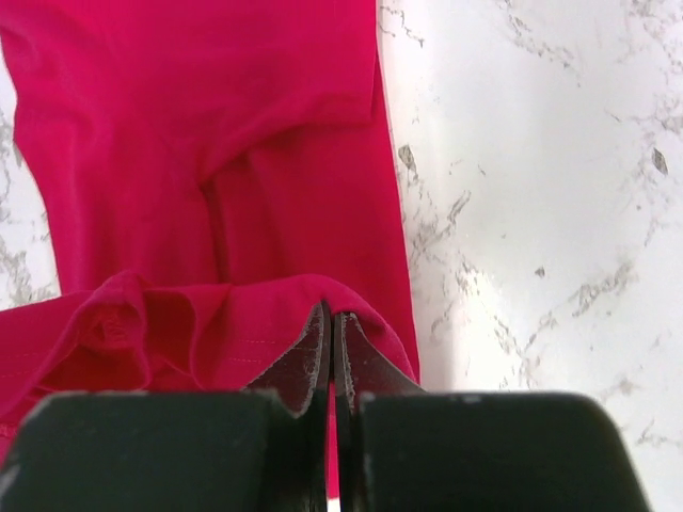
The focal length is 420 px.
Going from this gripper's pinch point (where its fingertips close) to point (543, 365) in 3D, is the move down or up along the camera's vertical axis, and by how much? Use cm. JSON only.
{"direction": "down", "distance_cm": 3.9}

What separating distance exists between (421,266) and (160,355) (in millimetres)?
142

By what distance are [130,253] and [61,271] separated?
5.7 cm

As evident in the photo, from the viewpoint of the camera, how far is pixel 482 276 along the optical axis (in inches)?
9.07

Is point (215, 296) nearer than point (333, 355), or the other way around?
point (333, 355)

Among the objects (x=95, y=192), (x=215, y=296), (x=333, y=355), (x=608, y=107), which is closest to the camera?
(x=333, y=355)

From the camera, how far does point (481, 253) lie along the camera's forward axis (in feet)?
0.753

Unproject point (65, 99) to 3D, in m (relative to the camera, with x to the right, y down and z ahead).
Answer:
(-0.165, -0.095, 0.249)

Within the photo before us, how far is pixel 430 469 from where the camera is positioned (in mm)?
30

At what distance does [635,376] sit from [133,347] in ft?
0.810

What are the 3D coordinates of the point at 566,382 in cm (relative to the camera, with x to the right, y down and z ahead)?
(12.5, 6.9, 22.8)

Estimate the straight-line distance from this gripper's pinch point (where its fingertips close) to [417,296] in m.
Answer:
0.099

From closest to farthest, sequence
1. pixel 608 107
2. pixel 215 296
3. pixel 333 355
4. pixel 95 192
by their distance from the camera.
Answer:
pixel 333 355
pixel 215 296
pixel 608 107
pixel 95 192

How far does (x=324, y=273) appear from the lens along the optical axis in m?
0.233

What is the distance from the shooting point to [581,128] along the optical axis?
0.217 meters

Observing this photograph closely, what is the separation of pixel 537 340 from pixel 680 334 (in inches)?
2.82

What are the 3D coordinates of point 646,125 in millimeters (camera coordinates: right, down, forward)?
(158, -68, 212)

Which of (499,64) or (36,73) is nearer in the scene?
(499,64)

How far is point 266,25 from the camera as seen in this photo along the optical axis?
22.7 cm

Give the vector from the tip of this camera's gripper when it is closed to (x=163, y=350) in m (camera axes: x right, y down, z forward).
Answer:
(-0.064, 0.014, 0.006)

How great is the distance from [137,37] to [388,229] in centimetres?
18.3

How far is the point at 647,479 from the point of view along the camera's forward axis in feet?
0.739

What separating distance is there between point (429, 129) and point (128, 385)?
0.623 feet

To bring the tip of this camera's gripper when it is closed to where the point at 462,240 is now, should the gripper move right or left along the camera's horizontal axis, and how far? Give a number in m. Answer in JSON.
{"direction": "right", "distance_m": 0.070}

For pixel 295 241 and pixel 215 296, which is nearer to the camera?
pixel 215 296

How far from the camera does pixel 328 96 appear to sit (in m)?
0.223

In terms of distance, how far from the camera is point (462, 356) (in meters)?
0.235
